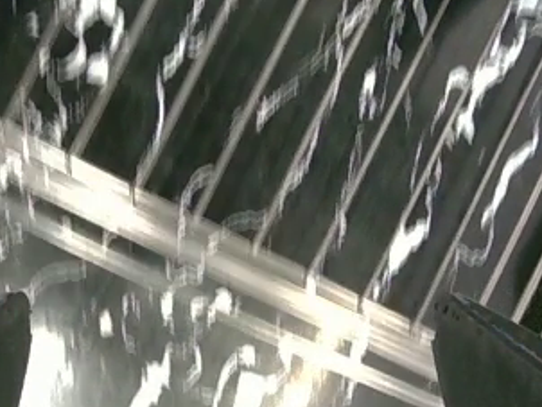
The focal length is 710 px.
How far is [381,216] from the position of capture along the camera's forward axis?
1.179 feet

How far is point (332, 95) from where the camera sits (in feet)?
1.14

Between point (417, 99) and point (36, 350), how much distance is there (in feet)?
0.73

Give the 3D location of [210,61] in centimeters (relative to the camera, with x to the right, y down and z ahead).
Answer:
(-2.8, -6.6, 32.9)

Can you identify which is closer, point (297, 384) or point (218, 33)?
point (218, 33)

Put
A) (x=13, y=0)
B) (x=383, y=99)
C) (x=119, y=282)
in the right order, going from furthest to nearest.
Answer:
1. (x=383, y=99)
2. (x=119, y=282)
3. (x=13, y=0)

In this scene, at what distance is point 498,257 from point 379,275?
0.225ft

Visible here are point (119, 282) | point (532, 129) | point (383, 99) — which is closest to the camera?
point (119, 282)

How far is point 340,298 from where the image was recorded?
1.173 ft

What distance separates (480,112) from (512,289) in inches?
3.84

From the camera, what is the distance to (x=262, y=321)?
0.35 meters

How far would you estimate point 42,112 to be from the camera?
31.0 centimetres

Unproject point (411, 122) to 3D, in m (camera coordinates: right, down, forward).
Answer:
(0.071, -0.041, 0.359)

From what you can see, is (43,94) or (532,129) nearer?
(43,94)

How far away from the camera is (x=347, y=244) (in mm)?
356

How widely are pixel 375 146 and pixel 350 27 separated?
0.06 meters

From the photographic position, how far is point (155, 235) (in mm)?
329

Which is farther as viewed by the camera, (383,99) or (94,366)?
(383,99)

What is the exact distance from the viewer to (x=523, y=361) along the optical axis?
0.344ft

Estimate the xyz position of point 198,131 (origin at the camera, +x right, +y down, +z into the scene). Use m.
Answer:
(-0.034, -0.034, 0.330)

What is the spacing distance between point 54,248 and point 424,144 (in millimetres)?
189

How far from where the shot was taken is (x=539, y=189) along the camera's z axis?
0.38 m

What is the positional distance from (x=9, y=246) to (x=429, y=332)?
0.709ft
